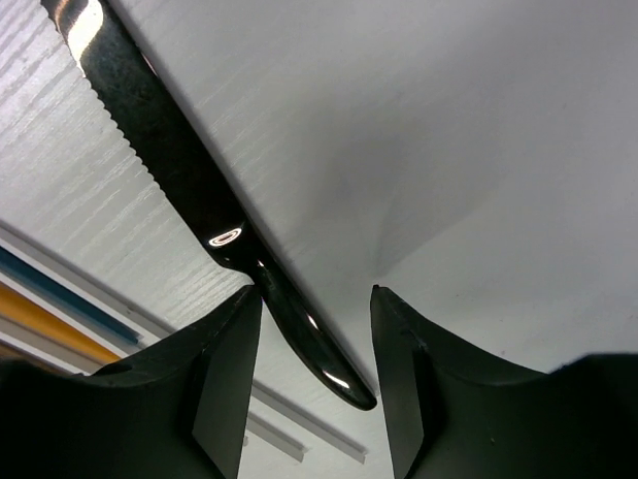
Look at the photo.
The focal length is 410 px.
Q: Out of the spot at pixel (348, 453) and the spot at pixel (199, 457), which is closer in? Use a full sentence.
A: Between the spot at pixel (348, 453) and the spot at pixel (199, 457), the one that comes first in depth is the spot at pixel (199, 457).
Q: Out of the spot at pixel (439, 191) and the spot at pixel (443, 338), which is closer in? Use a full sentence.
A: Between the spot at pixel (439, 191) and the spot at pixel (443, 338), the one that comes first in depth is the spot at pixel (443, 338).
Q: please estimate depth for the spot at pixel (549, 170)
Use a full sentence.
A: Looking through the camera, the spot at pixel (549, 170) is about 14cm away.
